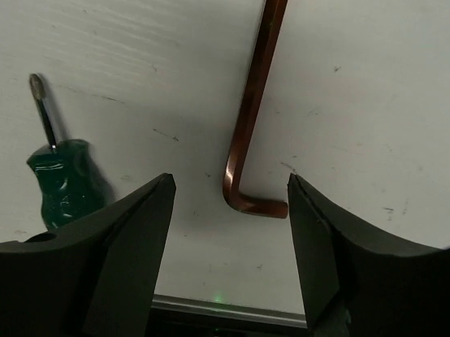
what is distance of the green-handled screwdriver to the camera
Answer in mm. Just the number.
164
How far must you still advance to be level with the brown hex key (mm)? Just the number.
53
left/right distance from the fingertips to the green-handled screwdriver
Answer in mm. Just the number. Positive means right.
-88
Does the direction the gripper faces take it within 12 millimetres of the brown hex key? (yes/no)
no
